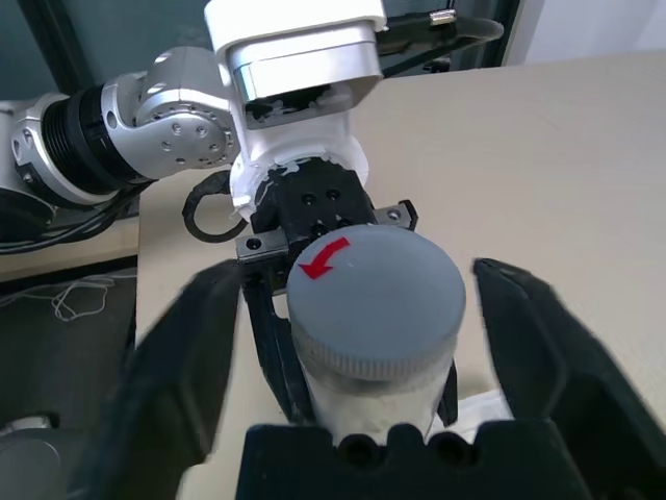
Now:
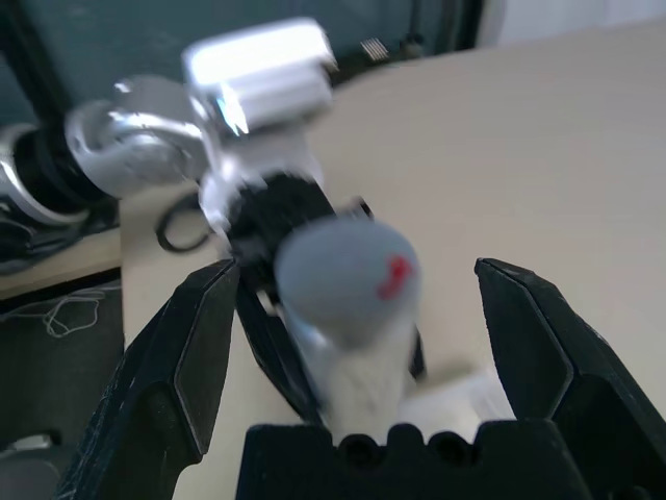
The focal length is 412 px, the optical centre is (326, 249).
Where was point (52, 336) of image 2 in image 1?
[59, 320]
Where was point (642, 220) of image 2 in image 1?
out of view
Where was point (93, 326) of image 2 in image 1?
[100, 313]
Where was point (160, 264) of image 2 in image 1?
[179, 255]
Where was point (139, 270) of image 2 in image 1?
[157, 259]
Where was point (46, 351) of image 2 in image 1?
[52, 334]
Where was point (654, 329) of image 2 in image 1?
out of view
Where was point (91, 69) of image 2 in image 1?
[121, 59]
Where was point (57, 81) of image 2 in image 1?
[87, 69]
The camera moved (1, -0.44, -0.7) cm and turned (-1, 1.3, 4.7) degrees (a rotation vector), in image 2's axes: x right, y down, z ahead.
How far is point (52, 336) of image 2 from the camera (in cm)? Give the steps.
In image 1: (59, 320)
Lens distortion: small
With the camera's turn undone = (59, 320) rotated by (1, -1.3, -4.7) degrees = (53, 336)
Disparity in x = 53 - 52 = 1 px, too small to triangulate
Depth ~ 114.2 cm
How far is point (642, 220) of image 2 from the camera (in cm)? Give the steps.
In image 1: out of view, so can't triangulate
Depth ~ 45.6 cm
